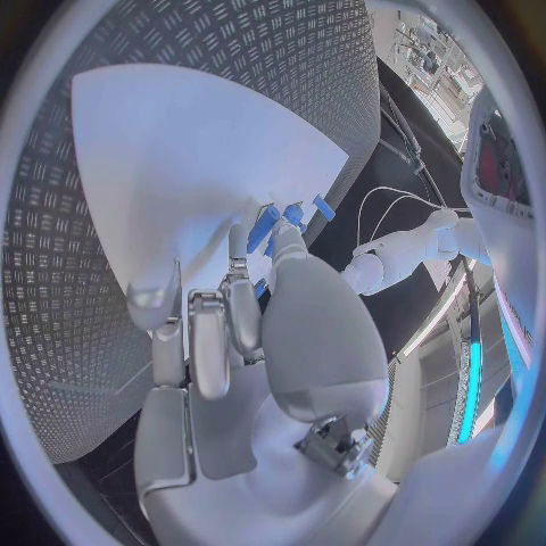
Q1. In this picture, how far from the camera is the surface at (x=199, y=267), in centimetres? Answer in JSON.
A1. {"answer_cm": 14.0}

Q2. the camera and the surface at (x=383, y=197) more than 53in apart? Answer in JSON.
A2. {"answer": false}

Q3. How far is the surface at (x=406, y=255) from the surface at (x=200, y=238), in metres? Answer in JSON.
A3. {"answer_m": 0.458}

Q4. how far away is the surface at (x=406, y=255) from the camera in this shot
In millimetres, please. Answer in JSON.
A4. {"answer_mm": 305}

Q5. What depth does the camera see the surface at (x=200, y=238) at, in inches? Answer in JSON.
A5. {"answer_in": 4.6}

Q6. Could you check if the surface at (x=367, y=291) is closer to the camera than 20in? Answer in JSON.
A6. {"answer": true}

